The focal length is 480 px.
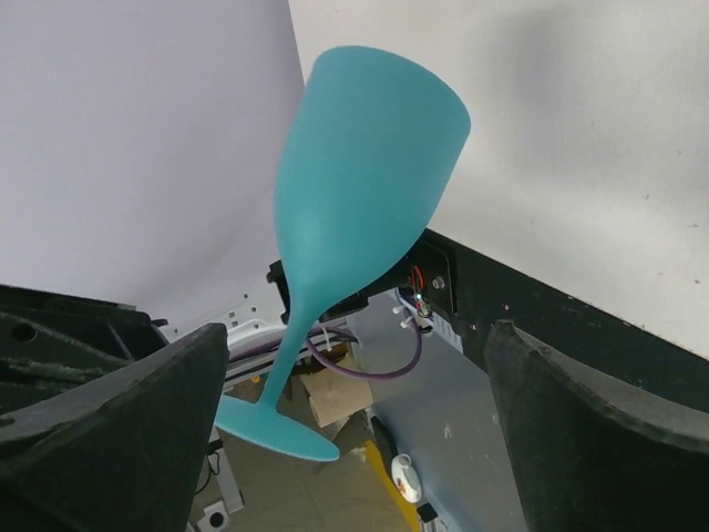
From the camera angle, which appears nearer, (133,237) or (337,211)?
(337,211)

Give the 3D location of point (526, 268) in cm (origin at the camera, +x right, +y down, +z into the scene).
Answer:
(13.0, 0.2, 35.9)

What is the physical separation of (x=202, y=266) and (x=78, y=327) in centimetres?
56.8

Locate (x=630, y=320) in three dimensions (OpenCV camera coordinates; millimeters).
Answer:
(165, 33, 281)

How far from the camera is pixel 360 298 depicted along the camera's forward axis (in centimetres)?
55.1

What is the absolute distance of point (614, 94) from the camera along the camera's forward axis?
248 mm

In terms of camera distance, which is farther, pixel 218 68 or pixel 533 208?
pixel 218 68

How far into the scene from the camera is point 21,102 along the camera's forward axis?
61.6 centimetres

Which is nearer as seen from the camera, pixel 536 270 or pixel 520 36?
pixel 520 36

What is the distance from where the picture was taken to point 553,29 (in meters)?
0.271

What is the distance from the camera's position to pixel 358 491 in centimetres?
275.0

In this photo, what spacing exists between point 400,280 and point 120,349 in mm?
353

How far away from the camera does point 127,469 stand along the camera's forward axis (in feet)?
0.278

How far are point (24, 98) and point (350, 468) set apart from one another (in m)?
2.719

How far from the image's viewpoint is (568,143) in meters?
0.285

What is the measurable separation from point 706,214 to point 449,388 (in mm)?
384

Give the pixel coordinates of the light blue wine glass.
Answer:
(369, 166)

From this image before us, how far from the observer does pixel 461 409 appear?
1.790 feet
